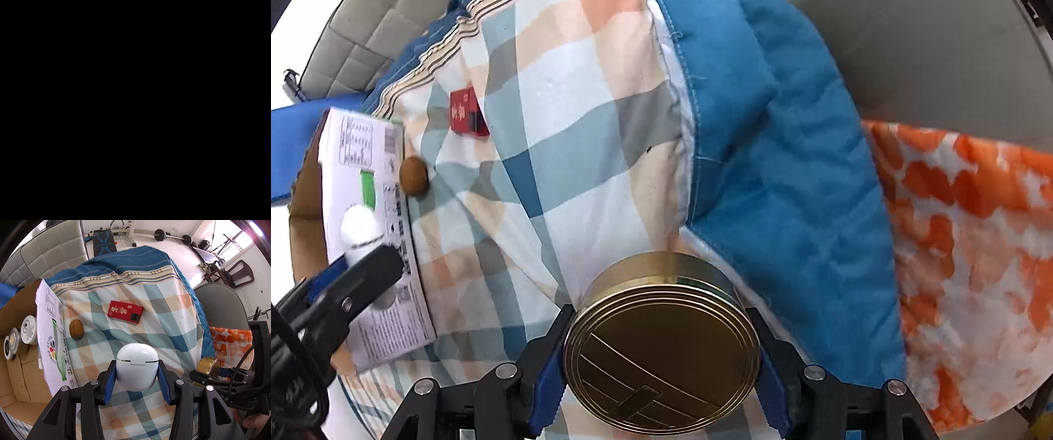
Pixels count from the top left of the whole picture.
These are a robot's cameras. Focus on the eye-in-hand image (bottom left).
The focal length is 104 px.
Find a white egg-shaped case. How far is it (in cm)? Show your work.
Location: (137, 367)
Edge pixels: (115, 367), (158, 367)
Size in pixels = 158 - 115 = 43 px
Real size ≈ 4.2 cm
Depth = focal length * real size / size in pixels = 104 * 4.2 / 43 = 10.2 cm
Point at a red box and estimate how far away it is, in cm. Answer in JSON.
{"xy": [125, 311], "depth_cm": 21.0}
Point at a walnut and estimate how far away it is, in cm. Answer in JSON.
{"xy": [76, 330], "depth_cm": 19.0}
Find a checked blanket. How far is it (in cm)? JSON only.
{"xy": [128, 290], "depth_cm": 21.6}
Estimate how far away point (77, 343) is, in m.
0.195
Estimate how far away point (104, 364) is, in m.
0.199
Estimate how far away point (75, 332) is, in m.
0.190
